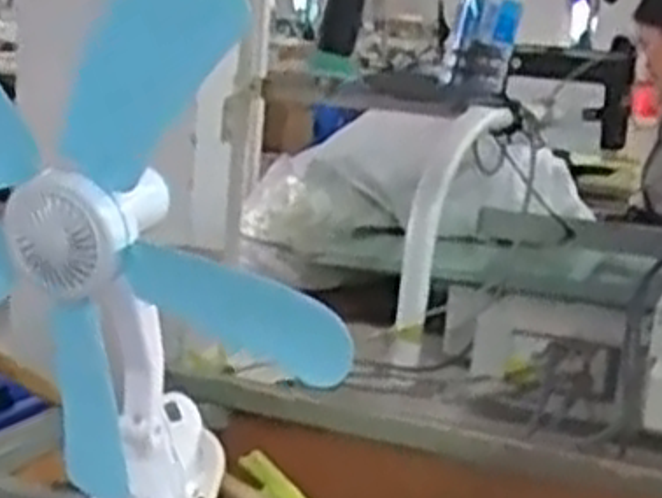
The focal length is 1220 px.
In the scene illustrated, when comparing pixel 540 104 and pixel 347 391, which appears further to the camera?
pixel 540 104

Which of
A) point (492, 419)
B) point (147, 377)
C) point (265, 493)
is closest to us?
point (147, 377)

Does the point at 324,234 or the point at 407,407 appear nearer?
the point at 407,407

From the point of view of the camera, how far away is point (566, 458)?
1150 mm

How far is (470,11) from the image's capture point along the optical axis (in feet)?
3.949

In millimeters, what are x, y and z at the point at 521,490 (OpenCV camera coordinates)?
(181, 230, 1168)

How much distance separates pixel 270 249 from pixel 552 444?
0.671m

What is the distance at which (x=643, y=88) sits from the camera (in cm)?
239.4

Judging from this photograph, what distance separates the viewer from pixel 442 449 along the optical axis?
1201 millimetres

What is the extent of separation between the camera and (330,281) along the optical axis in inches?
68.07

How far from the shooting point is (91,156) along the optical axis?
91.4 centimetres

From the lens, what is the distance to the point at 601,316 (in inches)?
50.73

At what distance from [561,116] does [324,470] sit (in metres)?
0.722

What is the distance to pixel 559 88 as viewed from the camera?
1.714 meters

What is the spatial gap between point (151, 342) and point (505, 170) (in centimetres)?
95.6

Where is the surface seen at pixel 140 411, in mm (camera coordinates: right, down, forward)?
(-142, 121, 901)

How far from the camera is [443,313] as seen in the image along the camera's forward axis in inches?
58.73

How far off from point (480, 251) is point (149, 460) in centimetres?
92.0

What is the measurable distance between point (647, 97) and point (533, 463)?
1.396 meters

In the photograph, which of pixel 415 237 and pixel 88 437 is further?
pixel 415 237

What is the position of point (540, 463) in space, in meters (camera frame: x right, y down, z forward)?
(0.198, 0.204, 1.164)

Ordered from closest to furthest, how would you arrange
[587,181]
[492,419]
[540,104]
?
1. [492,419]
2. [540,104]
3. [587,181]

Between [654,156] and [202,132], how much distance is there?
930mm
